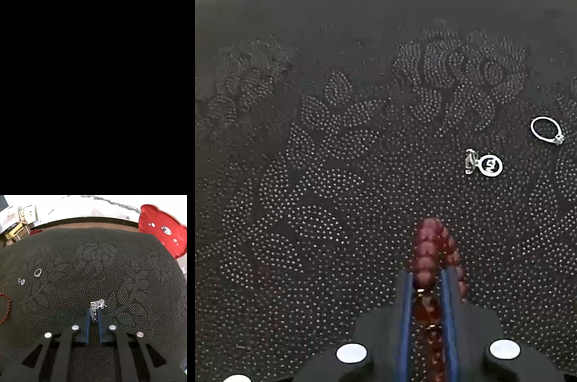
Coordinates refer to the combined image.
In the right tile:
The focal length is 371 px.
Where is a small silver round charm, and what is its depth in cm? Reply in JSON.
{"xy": [486, 165], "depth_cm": 20.2}
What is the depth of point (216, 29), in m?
0.259
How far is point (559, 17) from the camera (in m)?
0.282
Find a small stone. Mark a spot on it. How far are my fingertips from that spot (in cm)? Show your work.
Where the fingertips would meet: pixel (420, 284), depth ≈ 13.1 cm
Small stone: pixel (547, 130), depth ≈ 21.8 cm
Forward = object depth - fingertip depth = 21.8 - 13.1 = 8.7 cm
Right of the fingertips ≈ 7.8 cm
Down from the fingertips ≈ -7.0 cm
Straight-line distance = sqrt(forward^2 + right^2 + down^2) = sqrt(8.7^2 + 7.8^2 + (-7.0)^2) = 13.6 cm
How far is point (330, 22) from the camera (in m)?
0.260
